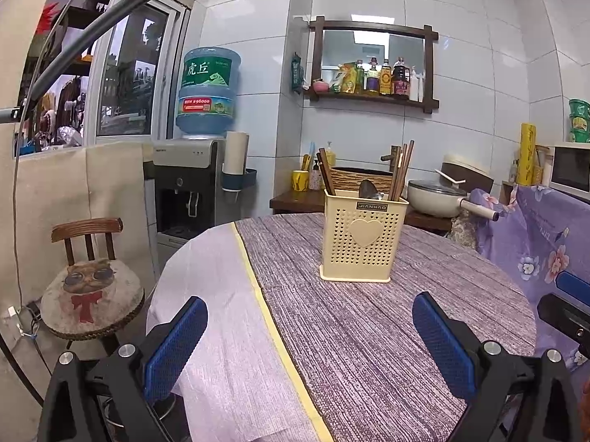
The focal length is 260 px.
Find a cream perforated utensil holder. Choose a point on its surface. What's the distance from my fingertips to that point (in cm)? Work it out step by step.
Where the fingertips would meet: pixel (308, 289), depth ~ 13.1 cm
Cream perforated utensil holder: pixel (362, 230), depth ~ 41.9 cm
Forward = object depth - fingertip depth = 41.9 - 13.1 = 28.8 cm
Right of the fingertips ~ 8.9 cm
Down from the fingertips ~ -2.3 cm
Total distance = sqrt(forward**2 + right**2 + down**2) = sqrt(28.8**2 + 8.9**2 + (-2.3)**2) = 30.2 cm
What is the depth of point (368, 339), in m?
0.300
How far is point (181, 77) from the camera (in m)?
0.909
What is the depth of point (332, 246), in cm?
43.0
